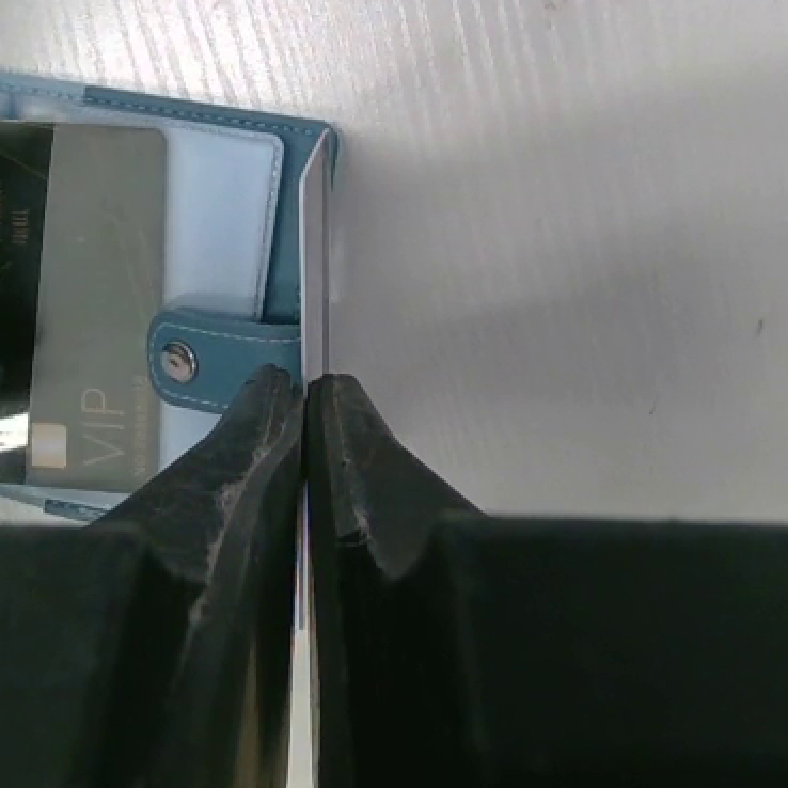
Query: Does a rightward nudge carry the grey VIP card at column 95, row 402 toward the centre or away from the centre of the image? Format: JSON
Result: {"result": "toward the centre"}
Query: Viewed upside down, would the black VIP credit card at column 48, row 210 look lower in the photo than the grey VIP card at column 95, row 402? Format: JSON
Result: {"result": "yes"}
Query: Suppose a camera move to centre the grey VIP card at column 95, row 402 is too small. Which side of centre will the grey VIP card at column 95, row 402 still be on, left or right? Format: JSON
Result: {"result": "left"}
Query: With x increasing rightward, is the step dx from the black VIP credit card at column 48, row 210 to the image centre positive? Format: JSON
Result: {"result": "yes"}
